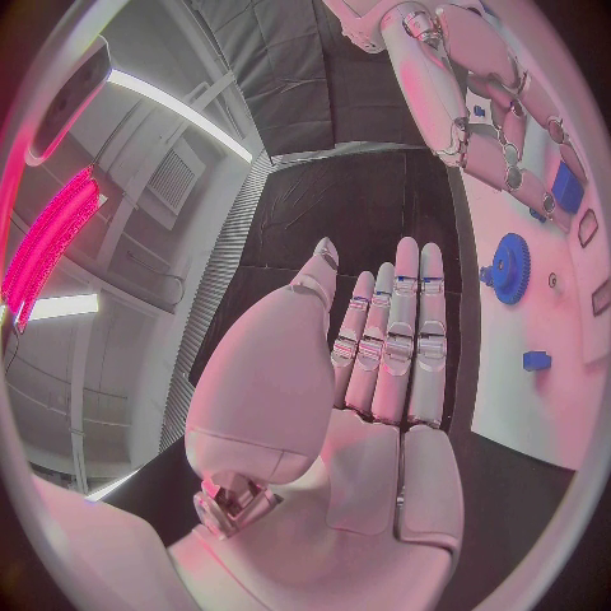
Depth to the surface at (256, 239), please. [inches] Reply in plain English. The distance from the camera to the surface at (256, 239) is 46.2 in.
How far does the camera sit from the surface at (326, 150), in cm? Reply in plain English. The surface at (326, 150) has a depth from the camera of 114.6 cm.
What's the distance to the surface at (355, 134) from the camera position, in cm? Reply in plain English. The estimated depth of the surface at (355, 134) from the camera is 102.0 cm.
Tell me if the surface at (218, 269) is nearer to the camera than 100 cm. no
